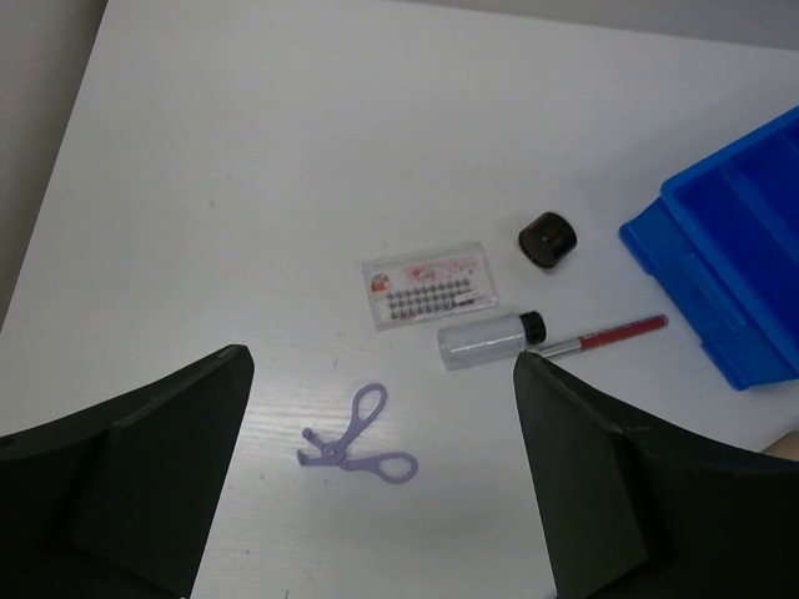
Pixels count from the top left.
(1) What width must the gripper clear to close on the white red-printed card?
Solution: 0.065 m
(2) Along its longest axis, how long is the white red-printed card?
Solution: 0.120 m
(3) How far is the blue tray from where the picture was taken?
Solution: 0.432 m
